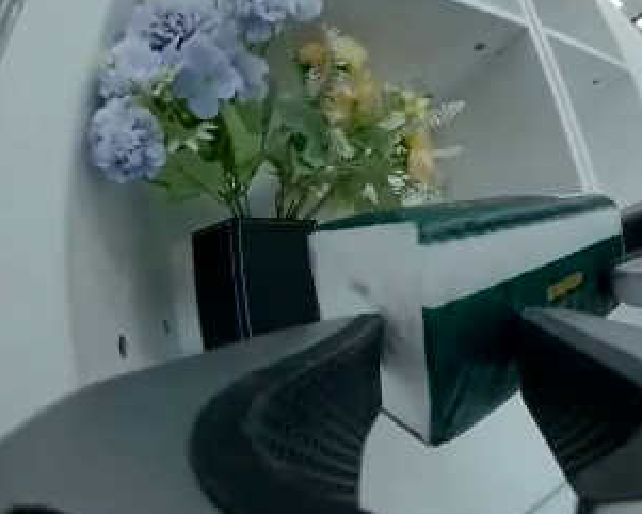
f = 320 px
> Let me know whether the pack at 491,274 is farther from the camera than 20 centimeters. Answer yes or no.
No.
> How far from the camera would you say pixel 261,111 is in cm?
21.8 centimeters.
> Estimate the camera's range to pixel 591,39. Give it in cm.
35.8 centimeters.
